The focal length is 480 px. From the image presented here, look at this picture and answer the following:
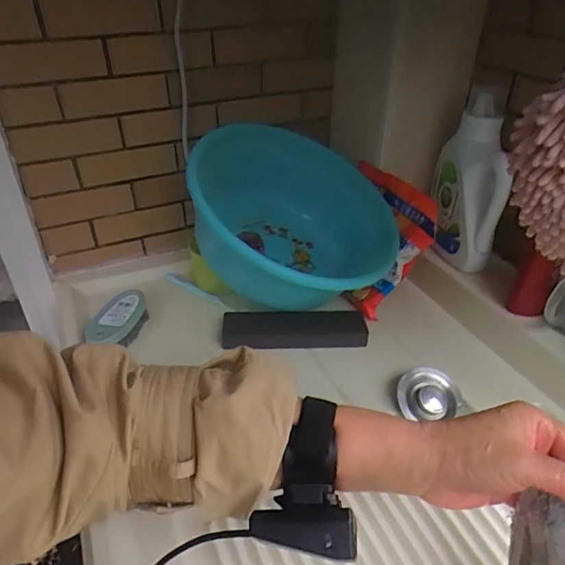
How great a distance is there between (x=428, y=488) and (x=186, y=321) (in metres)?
0.488

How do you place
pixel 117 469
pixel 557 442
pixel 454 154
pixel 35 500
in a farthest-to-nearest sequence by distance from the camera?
pixel 454 154 → pixel 557 442 → pixel 117 469 → pixel 35 500

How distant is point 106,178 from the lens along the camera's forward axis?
0.727 m

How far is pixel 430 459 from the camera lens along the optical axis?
0.307 meters

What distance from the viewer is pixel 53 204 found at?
0.717 m

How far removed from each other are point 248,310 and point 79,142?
33.1 centimetres

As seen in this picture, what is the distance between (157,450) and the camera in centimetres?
30.5

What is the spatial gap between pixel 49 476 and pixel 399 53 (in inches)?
24.79

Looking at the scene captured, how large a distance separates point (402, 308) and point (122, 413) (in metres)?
0.489

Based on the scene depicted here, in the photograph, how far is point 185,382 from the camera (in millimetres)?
330

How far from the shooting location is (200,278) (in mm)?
786

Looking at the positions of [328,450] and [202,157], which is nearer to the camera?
[328,450]

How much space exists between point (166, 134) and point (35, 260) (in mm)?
284

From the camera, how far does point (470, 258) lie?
70.7 centimetres

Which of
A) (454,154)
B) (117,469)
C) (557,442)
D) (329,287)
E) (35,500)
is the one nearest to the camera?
(35,500)

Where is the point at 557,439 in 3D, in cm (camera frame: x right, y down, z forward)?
(18.3, 10.5, 31.8)

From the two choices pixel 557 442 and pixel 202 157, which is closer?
pixel 557 442

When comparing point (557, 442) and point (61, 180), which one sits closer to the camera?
point (557, 442)

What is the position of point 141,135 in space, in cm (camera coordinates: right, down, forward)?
(-20.9, -21.8, 70.6)

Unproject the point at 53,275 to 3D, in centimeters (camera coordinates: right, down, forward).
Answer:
(-36.5, -1.0, 75.9)

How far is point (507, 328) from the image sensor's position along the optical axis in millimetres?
630

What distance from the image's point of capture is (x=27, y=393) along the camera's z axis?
26.7cm

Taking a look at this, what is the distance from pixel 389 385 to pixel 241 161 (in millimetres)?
396
